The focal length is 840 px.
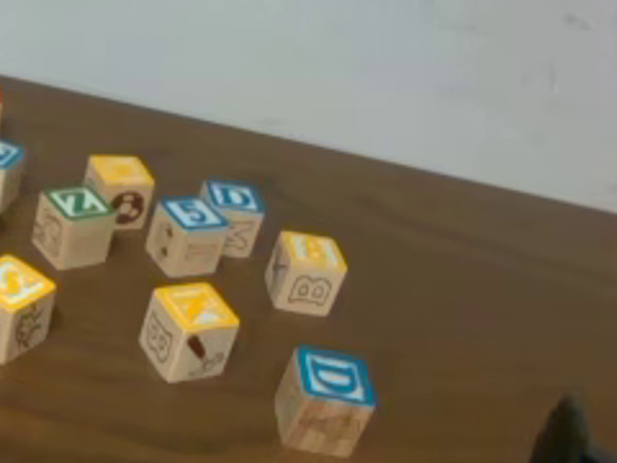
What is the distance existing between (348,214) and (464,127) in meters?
0.141

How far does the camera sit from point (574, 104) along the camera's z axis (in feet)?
2.160

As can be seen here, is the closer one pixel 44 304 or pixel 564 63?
pixel 44 304

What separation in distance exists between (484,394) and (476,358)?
29 mm

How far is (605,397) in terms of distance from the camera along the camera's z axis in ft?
1.567

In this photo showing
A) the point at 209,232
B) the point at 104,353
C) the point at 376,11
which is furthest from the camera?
the point at 376,11

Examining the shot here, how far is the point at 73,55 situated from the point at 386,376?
0.322m

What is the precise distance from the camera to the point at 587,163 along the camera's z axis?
0.685 m

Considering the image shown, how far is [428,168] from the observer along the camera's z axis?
66.7 cm

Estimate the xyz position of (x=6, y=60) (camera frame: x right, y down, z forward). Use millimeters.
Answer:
(-216, -125, 573)

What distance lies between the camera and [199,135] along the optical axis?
599 millimetres

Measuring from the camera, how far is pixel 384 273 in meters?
0.512

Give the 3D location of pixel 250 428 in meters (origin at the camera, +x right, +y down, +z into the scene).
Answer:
(-0.026, 0.084, 0.361)

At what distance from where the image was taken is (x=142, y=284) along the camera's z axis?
42.0cm

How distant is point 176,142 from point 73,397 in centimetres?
27.2

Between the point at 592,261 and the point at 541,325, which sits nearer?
the point at 541,325

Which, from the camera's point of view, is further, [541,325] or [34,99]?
[34,99]

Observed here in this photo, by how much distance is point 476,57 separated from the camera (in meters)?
0.628

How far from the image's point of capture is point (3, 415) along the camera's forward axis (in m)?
0.313

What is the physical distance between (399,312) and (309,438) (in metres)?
0.138

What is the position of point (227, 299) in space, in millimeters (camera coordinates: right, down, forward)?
(-43, 35, 435)

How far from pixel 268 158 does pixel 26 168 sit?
0.183m

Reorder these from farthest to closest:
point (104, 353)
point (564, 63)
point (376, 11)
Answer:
point (564, 63) → point (376, 11) → point (104, 353)
